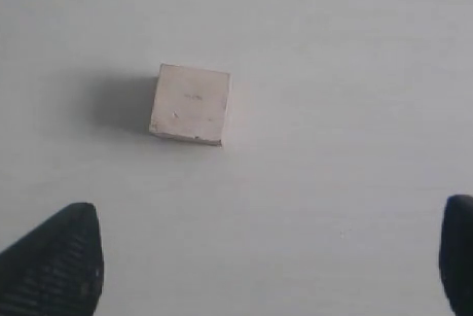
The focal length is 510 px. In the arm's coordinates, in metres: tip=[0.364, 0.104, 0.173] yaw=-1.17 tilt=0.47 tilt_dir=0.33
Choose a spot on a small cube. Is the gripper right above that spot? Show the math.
Small cube: at (189, 110)
Going straight down, the gripper lands at: (249, 183)
Offset right in the picture: about -0.034 m
Offset up in the picture: about 0.042 m
Picture right, in the arm's axes = (cos(yaw), sin(yaw)) = (cos(-1.17), sin(-1.17)) = (0.390, -0.921)
Picture up, in the arm's axes = (-sin(yaw), cos(yaw)) = (0.921, 0.390)
Move = offset right * picture right + offset up * picture up = -0.034 * (0.390, -0.921) + 0.042 * (0.921, 0.390) = (0.025, 0.048) m
Goal = tip + move = (0.364, 0.104) + (0.025, 0.048) = (0.389, 0.152) m
Length of the move = sqrt(0.025^2 + 0.048^2) = 0.054 m
Lined up (within 0.02 m)? 0.054 >= 0.02, so no
